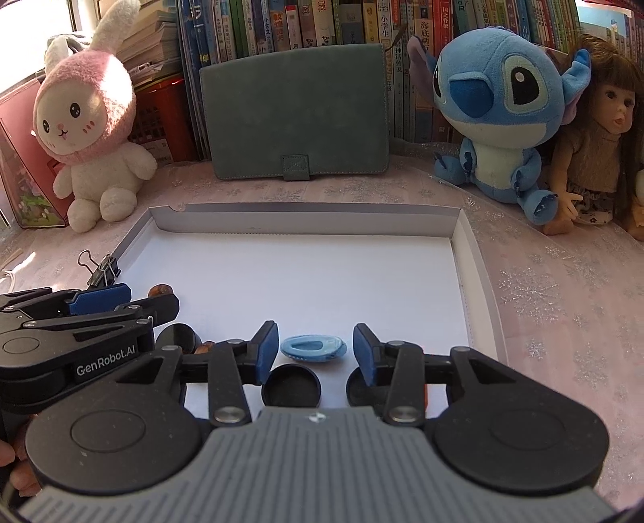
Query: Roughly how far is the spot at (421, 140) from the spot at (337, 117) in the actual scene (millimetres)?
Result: 151 millimetres
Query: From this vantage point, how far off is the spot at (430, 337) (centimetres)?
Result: 18.1 centimetres
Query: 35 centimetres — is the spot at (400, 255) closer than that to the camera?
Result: yes
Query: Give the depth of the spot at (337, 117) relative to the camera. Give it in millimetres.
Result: 298 millimetres
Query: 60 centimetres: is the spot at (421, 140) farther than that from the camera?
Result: no
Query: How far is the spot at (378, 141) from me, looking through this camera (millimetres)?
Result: 305 millimetres
